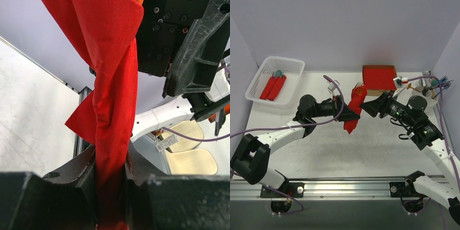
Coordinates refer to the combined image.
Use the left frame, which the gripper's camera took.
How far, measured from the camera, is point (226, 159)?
77.16 inches

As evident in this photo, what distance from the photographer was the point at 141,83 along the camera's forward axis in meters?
0.774

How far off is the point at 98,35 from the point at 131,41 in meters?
0.015

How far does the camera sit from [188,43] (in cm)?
12.6

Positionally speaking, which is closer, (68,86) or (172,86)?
(172,86)

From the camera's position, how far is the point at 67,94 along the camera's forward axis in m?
0.664

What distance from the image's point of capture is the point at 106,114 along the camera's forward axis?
91 millimetres

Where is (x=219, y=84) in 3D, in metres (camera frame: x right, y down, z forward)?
(0.240, -0.069, 0.422)

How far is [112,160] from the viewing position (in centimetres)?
9.2

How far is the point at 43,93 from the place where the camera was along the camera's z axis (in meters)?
0.571

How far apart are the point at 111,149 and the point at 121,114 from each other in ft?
0.058

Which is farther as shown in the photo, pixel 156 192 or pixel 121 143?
pixel 121 143

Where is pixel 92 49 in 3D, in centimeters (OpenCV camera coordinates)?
(-1.1, -3.1, 8.9)

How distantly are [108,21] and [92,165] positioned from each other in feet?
0.212

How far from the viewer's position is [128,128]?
0.094 metres

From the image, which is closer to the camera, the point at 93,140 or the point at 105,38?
the point at 105,38

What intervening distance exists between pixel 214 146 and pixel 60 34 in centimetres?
202.8
